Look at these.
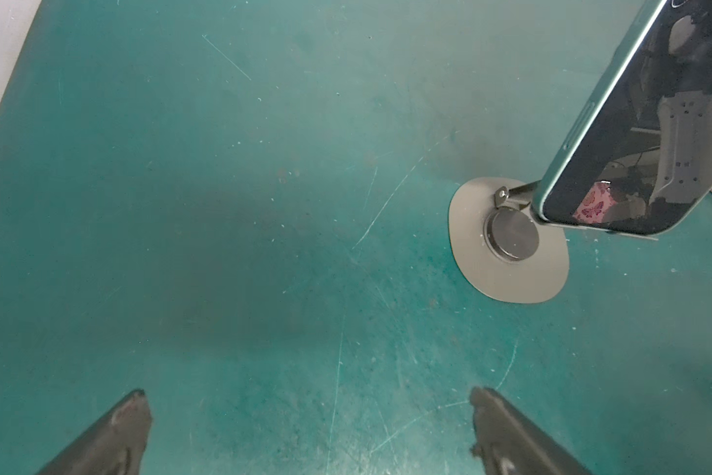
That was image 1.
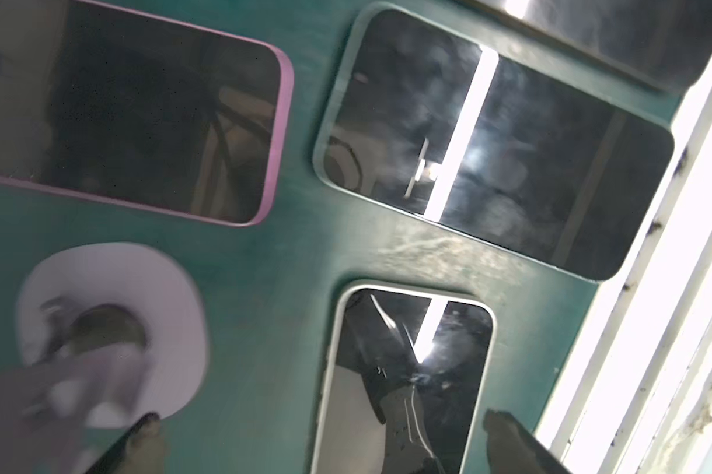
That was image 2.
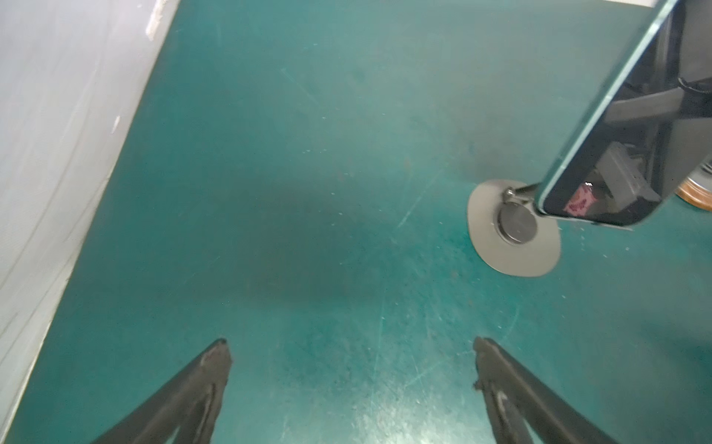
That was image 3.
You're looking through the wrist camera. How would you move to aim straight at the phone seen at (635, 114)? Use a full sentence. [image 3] In the plane at right angles to the fingers, the tool must move to align with the phone seen at (635, 114) by 14.2 centimetres right and 7.4 centimetres up.
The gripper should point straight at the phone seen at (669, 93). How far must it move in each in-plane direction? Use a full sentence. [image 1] To aim the arm at the phone seen at (669, 93), jog it 14.0 centimetres right and 7.3 centimetres up.
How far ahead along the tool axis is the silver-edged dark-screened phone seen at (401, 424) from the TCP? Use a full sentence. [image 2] The remaining forward travel before the fingers are even with the silver-edged dark-screened phone seen at (401, 424) is 6.9 centimetres.
